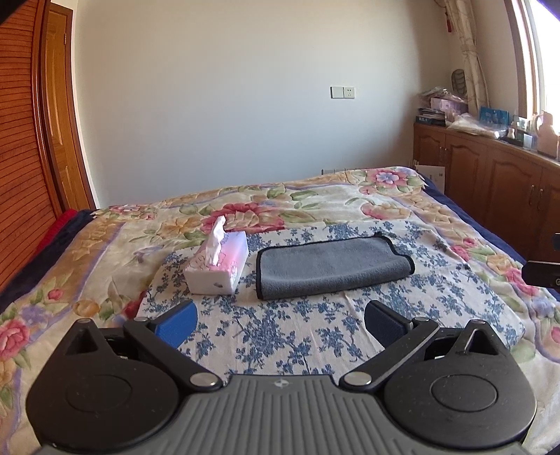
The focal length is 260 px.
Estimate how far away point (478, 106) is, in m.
1.149
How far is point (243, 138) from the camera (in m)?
1.588
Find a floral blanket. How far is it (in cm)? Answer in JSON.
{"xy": [102, 278], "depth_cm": 53.2}
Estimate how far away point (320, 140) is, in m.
1.650
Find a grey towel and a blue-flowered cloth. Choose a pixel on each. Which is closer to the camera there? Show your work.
Grey towel: pixel (319, 267), depth ≈ 49.1 cm
Blue-flowered cloth: pixel (242, 334), depth ≈ 36.7 cm
Comparison: 36.7 < 49.1
Closer: blue-flowered cloth
